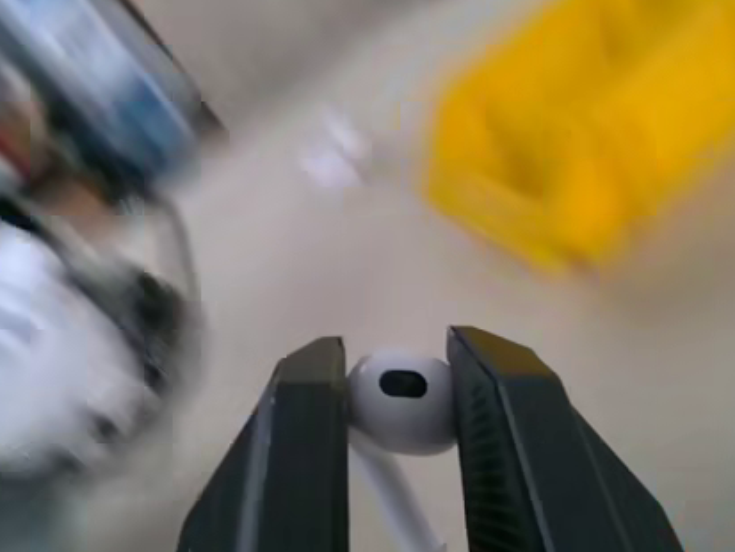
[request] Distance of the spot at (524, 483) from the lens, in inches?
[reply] 2.5 inches
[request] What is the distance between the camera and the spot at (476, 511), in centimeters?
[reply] 7.6 centimeters
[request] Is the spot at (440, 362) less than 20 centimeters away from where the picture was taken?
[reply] yes
